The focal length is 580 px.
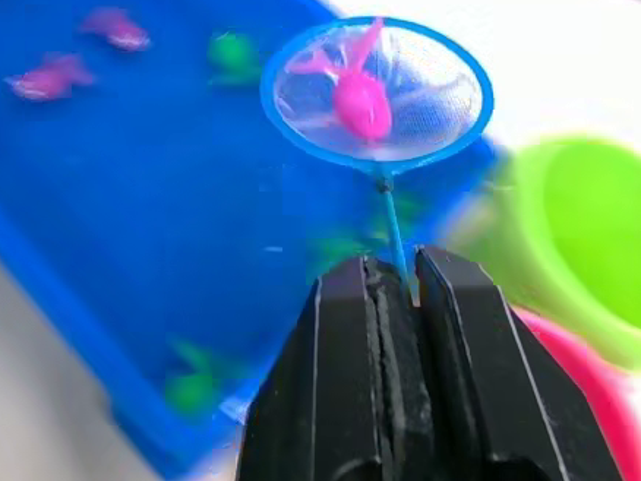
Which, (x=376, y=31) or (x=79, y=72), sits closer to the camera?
(x=376, y=31)

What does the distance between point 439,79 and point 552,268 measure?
0.092 m

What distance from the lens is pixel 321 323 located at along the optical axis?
70mm

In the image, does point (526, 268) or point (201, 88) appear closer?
point (526, 268)

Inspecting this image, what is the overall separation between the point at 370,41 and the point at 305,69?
24mm

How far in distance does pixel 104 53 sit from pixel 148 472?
0.215 metres

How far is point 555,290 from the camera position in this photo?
8.76 inches

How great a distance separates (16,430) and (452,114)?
201 mm

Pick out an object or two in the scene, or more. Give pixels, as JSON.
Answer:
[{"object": "net", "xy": [379, 95]}]

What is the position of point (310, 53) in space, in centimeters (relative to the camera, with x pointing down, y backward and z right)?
(-6.2, -18.9, -0.3)

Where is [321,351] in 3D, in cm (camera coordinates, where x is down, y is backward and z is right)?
(1.3, -6.6, 0.0)

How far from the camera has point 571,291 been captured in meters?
0.221

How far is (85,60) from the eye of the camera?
0.305 m

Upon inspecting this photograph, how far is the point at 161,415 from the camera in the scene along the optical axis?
0.592ft

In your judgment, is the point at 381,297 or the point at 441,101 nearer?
the point at 381,297

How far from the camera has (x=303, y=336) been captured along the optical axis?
0.068m

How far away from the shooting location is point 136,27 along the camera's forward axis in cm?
32.3

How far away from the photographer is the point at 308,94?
0.183 meters
